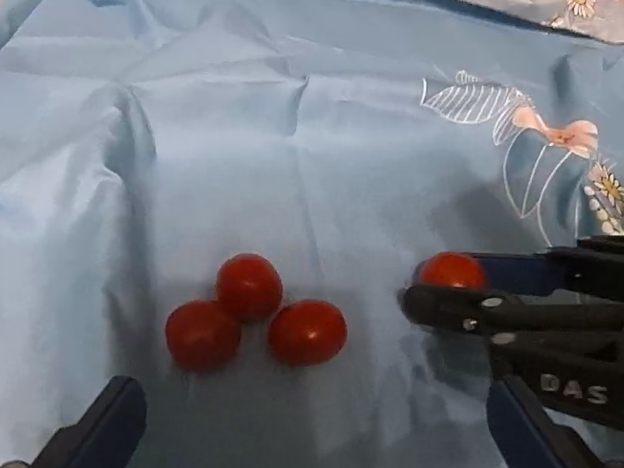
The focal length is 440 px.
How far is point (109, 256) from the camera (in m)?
0.145
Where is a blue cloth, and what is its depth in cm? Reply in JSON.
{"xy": [196, 82], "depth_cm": 22.0}
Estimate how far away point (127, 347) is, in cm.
13.4
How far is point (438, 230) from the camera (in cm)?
23.5
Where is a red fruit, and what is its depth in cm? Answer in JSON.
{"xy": [307, 333], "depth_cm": 15.8}
